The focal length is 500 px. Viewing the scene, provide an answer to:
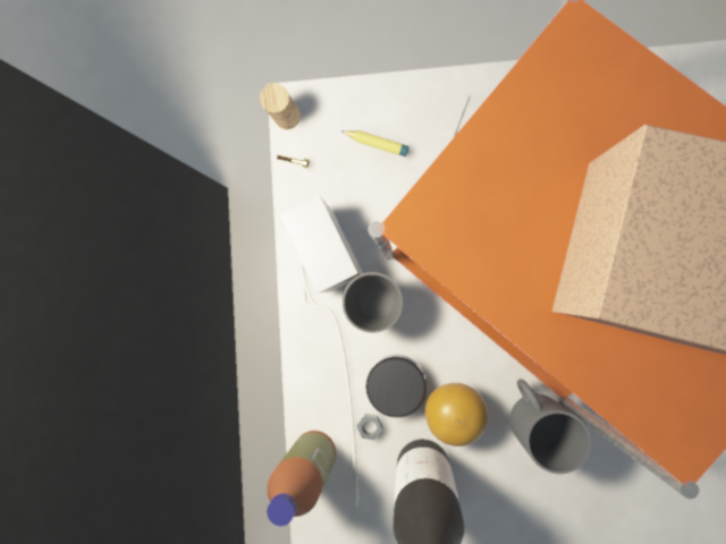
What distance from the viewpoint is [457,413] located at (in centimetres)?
64.0

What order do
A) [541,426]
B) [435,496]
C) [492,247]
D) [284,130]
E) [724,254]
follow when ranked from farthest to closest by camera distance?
1. [284,130]
2. [541,426]
3. [435,496]
4. [492,247]
5. [724,254]

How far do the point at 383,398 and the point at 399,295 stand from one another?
6.08 inches

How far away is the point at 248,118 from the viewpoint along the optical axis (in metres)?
1.496

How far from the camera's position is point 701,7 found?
1390mm

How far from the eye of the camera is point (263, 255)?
4.846 feet

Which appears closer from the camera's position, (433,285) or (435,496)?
(435,496)

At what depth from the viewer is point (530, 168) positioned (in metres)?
0.407

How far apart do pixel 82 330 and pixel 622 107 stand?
0.792 metres

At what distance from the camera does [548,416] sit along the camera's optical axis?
0.700 m

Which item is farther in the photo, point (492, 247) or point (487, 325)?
point (487, 325)

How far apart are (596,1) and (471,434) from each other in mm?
1353

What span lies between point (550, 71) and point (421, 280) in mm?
365

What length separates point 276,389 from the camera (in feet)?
4.788

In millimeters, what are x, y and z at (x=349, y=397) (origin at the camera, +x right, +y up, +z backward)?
(-19, -182, -725)

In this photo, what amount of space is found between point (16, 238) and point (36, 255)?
1.63 inches

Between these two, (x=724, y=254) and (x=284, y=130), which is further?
(x=284, y=130)

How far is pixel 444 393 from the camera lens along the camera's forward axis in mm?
659

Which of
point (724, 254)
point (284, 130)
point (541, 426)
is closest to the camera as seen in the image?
point (724, 254)

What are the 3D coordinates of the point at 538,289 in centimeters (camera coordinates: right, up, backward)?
(14.2, -1.4, -40.3)

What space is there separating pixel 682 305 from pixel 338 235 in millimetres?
417

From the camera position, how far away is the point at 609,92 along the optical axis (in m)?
0.403

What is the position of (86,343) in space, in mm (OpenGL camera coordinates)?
(-442, -115, -798)
